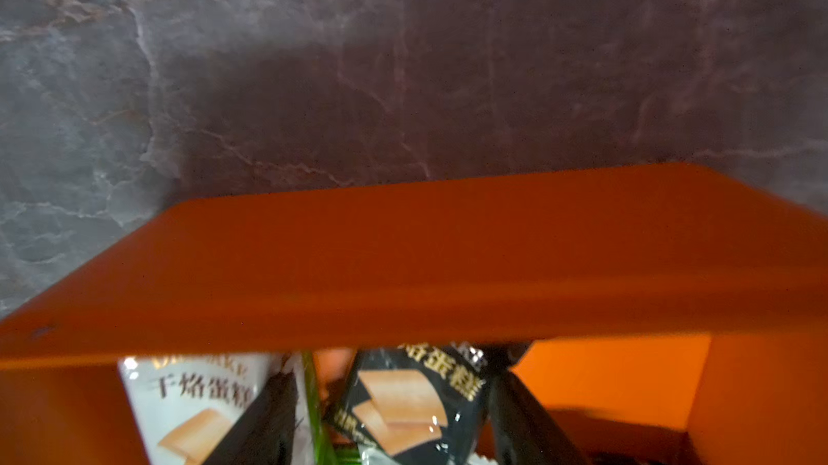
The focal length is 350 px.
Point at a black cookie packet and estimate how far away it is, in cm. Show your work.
Position in the image: (410, 409)
Edge pixels: (351, 366), (480, 430)
Apparent span = sqrt((480 - 351)**2 + (430 - 366)**2) = 144 px
Physical span ~ 4.6 cm
Distance = focal length * physical span / apparent span = 350 * 4.6 / 144 = 11.2 cm
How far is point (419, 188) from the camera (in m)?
0.102
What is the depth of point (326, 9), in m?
0.092
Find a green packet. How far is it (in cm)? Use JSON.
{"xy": [337, 463], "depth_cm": 12.5}
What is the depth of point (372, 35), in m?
0.093
